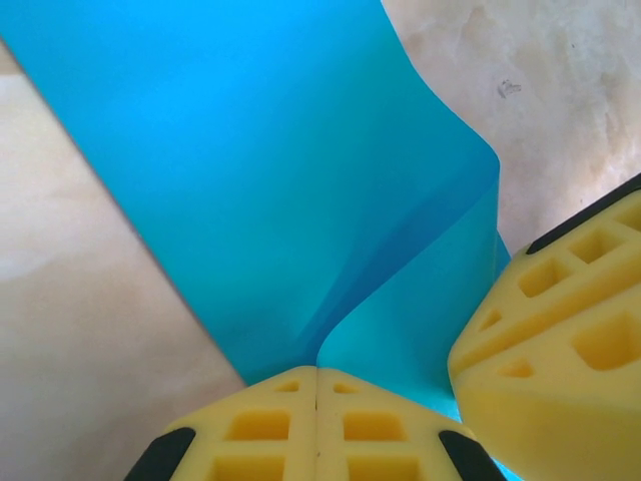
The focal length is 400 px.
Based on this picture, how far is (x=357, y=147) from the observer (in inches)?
4.20

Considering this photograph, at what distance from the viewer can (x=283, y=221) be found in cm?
9.5

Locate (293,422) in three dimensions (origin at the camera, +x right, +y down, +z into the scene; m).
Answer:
(-0.003, 0.030, 0.066)

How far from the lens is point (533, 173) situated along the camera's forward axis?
0.149m

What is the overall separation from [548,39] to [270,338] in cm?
16.5

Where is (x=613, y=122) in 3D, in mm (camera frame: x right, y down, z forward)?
(140, -57, 182)

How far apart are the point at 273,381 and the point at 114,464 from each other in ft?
0.111

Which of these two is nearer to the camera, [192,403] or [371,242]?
[192,403]

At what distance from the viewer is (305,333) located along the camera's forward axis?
0.309ft

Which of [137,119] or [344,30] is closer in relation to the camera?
[137,119]

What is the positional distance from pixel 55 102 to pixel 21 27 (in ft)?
0.047

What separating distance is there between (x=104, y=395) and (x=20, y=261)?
29 mm

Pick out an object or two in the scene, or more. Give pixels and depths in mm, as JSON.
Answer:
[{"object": "sheet", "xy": [260, 170], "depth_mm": 93}]

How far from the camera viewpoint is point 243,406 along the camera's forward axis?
0.234ft

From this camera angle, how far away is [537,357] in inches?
2.60

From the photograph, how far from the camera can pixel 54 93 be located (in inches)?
2.93

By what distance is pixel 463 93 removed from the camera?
0.132 meters
